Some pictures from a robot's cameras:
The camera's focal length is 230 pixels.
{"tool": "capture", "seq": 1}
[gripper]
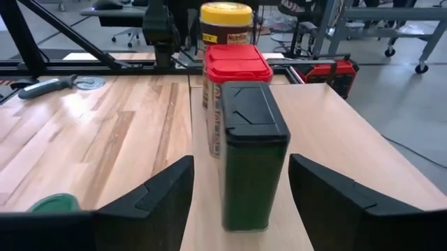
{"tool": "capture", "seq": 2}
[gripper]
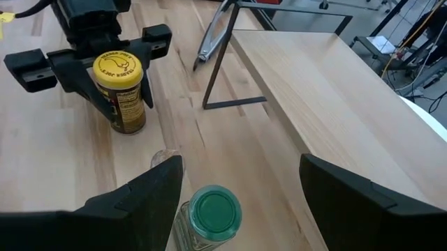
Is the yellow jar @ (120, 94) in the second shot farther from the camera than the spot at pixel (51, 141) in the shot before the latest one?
no
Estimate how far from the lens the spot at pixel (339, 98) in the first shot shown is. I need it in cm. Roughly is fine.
30 centimeters
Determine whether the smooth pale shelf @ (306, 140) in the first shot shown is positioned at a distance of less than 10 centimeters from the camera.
no
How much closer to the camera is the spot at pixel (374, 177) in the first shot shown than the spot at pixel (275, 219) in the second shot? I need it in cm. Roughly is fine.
12 centimeters
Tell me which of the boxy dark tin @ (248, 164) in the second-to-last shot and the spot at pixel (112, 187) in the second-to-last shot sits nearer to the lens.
the boxy dark tin @ (248, 164) in the second-to-last shot
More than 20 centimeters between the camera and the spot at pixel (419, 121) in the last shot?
yes
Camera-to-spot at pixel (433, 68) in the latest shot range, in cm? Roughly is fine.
223 centimeters
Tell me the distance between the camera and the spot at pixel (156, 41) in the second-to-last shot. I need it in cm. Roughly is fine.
63 centimeters
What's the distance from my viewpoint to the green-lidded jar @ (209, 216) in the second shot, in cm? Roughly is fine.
18 centimeters
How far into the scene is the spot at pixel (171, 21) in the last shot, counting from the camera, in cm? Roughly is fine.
52 centimeters
